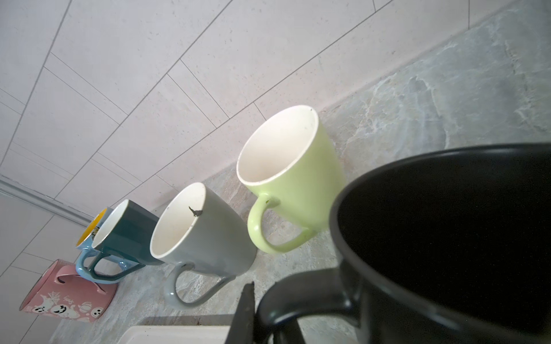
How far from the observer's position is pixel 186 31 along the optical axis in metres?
0.29

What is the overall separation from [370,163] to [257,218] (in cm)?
15.4

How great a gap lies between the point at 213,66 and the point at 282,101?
5.10 inches

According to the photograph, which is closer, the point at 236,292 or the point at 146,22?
the point at 236,292

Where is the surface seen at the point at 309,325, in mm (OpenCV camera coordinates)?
(38, 113, 166)

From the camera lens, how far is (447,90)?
0.696 feet

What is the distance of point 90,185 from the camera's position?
565 mm

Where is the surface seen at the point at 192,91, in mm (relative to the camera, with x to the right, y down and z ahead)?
(-135, -163, 355)

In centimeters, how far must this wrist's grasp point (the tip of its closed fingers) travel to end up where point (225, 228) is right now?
11.1

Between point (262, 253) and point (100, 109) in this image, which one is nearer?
point (262, 253)

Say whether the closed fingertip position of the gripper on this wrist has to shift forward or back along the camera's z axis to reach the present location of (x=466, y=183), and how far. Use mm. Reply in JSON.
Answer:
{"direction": "back", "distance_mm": 17}

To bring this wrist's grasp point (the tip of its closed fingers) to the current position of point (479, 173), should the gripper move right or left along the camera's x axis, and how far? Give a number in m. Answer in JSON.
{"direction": "right", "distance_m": 0.083}

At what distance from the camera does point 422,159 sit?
0.263 ft

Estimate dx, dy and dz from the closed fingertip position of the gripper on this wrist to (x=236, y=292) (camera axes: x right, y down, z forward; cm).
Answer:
(-3.4, 6.9, 13.7)

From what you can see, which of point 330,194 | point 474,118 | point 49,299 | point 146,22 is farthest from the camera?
point 49,299

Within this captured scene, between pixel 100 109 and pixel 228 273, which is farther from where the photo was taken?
pixel 100 109

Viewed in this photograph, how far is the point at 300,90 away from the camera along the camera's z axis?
1.120 ft

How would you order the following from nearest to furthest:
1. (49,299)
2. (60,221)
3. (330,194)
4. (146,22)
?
1. (330,194)
2. (146,22)
3. (49,299)
4. (60,221)

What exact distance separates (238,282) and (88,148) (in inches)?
19.47

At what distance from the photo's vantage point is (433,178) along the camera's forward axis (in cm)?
8.1

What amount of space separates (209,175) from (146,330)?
1.037 ft

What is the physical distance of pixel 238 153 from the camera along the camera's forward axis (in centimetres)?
44.9

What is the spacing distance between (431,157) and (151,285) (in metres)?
0.44

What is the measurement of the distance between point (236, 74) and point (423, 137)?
28.3 cm

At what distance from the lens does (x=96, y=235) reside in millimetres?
360

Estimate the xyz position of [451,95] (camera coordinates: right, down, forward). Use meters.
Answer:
(0.199, -0.091, 0.206)

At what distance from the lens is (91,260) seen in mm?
370
